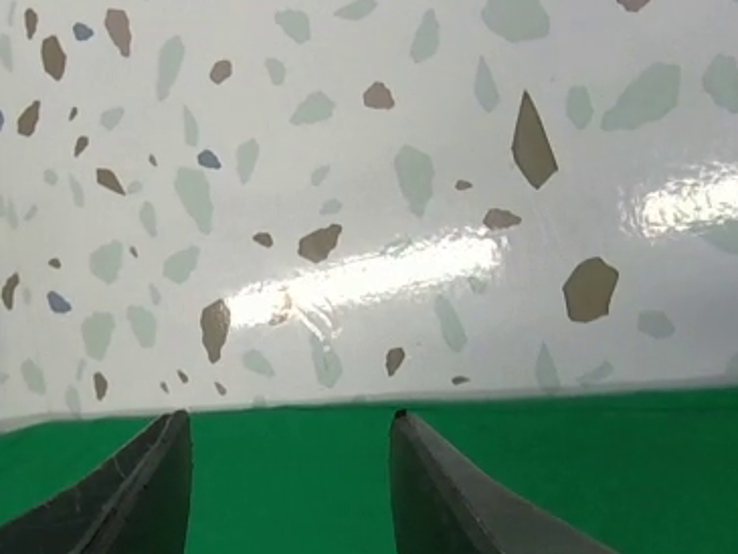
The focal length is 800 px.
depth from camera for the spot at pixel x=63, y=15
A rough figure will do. approx. 33 centimetres
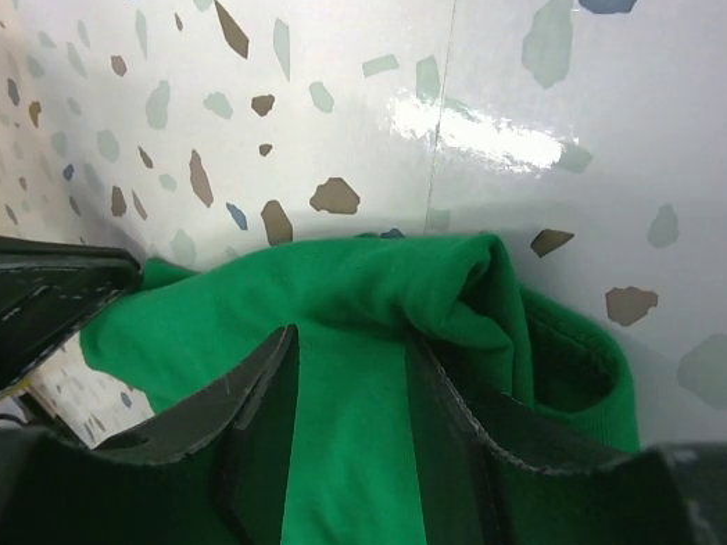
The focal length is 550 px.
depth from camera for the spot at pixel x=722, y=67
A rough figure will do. approx. 9 centimetres
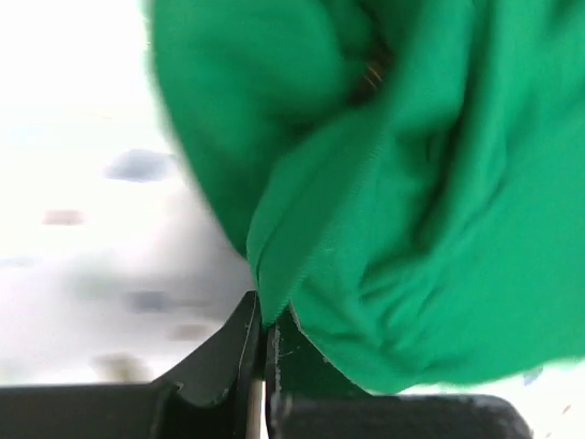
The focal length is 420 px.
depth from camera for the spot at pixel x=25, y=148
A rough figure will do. approx. 12 centimetres
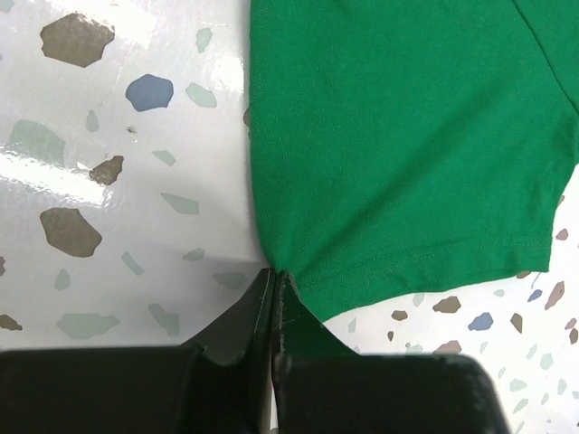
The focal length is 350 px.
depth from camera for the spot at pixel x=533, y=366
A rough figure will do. approx. 24 centimetres
